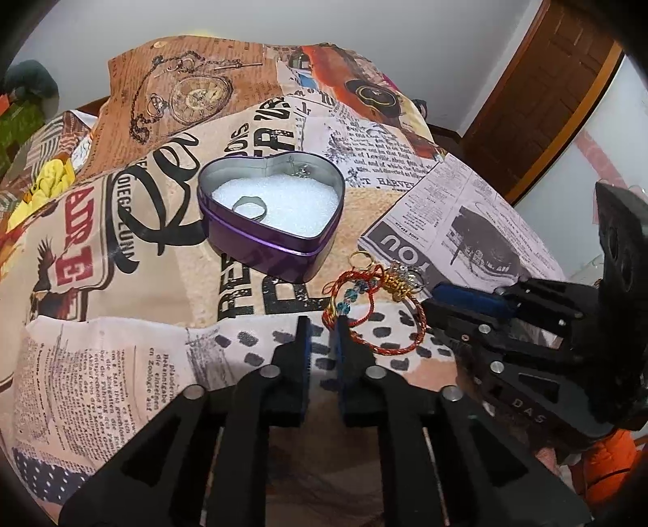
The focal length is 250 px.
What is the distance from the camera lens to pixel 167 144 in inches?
8.09

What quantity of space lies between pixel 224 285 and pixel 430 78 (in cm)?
191.6

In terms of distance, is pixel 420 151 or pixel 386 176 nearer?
pixel 386 176

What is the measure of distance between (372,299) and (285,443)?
9.7 centimetres

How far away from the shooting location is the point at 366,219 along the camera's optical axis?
0.644ft

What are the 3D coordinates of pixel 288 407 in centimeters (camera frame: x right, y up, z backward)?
(-1.1, -4.3, -6.4)

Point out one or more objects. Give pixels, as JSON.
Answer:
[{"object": "bracelets", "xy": [375, 306]}]

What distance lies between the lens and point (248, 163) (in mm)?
169

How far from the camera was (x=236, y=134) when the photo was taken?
0.23 m

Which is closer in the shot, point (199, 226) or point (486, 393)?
point (486, 393)

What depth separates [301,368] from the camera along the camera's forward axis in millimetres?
80

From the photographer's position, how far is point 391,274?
16.7cm

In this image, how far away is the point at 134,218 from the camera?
160mm

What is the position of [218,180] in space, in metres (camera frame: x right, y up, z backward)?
(-0.075, 0.057, -0.159)

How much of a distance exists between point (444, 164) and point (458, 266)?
182 millimetres

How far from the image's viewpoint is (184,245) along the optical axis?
158mm

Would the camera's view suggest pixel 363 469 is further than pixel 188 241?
No

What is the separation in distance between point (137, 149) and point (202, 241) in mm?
330
